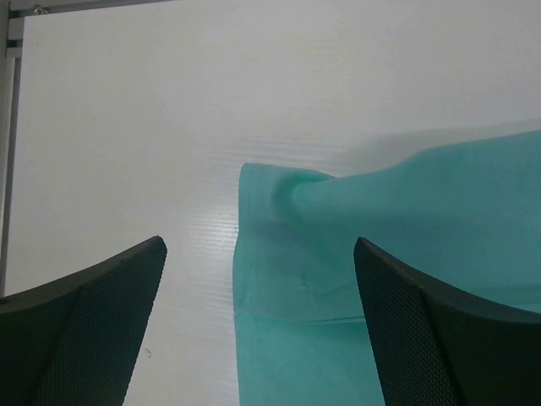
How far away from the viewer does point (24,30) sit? The depth is 30.5 cm.
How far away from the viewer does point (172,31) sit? The depth is 26.4 cm.
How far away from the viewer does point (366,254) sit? The depth is 12.9 cm.
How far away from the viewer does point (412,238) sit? The depth is 20.9 cm.
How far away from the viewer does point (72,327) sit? The depth is 8.1 cm.
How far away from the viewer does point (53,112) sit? The depth is 29.2 cm.
